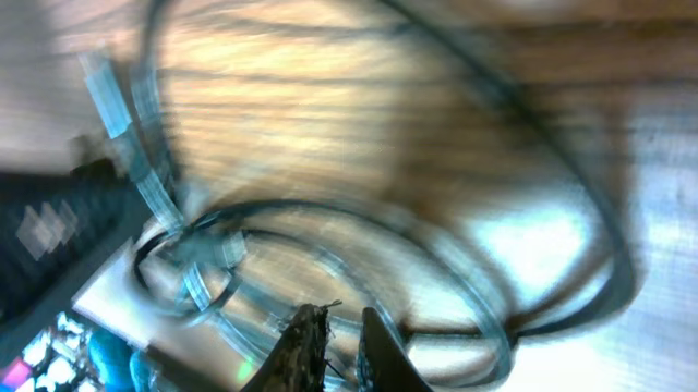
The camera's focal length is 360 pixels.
Question: How much distance separates the camera from the spot at pixel (474, 229), in centimetres? Tell me briefly.
Answer: Around 9 cm.

Question: How much distance separates the camera from the spot at pixel (602, 304), in centimetres? Tell me briefly.
Answer: Around 8 cm.

Question: How much distance separates the camera from the spot at pixel (254, 86), in centimetres? Tell me briefly.
Answer: Around 10 cm.

Question: How much distance separates the camera from the spot at pixel (226, 134), in centimetres? Tell me briefly.
Answer: Around 11 cm.

